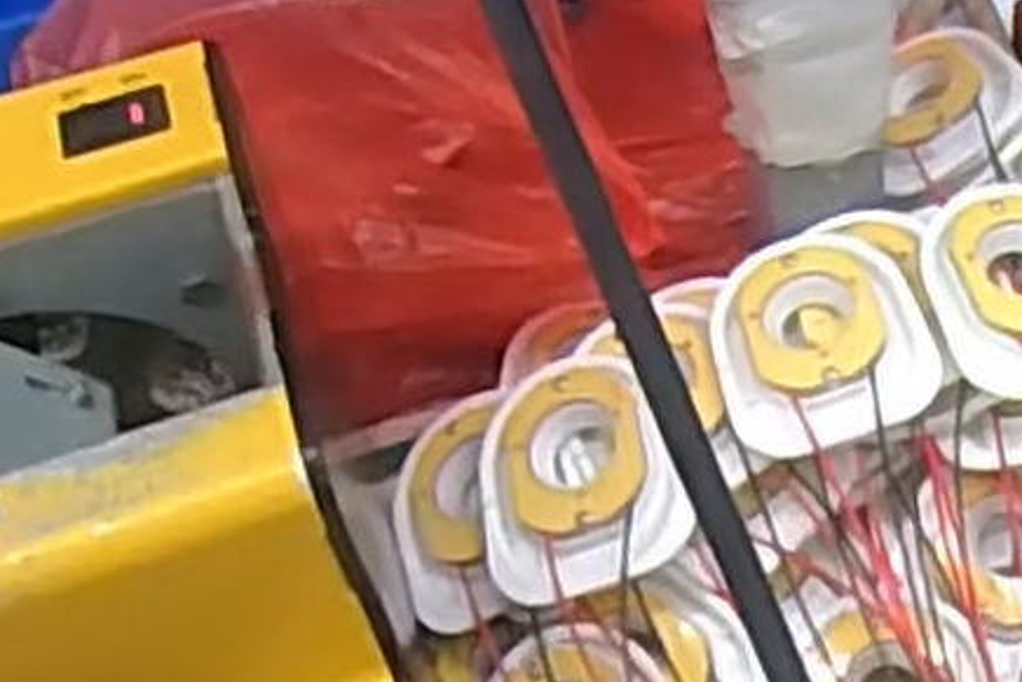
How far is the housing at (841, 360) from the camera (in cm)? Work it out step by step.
Edge pixels: (722, 394), (930, 325)
True size ~ 5.2 cm
Size in pixels = sqrt((930 - 722)**2 + (394 - 325)**2) = 219 px
Focal length ~ 1720 px
Distance from the camera = focal length * true size / size in pixels = 1720 * 5.2 / 219 = 40.8 cm
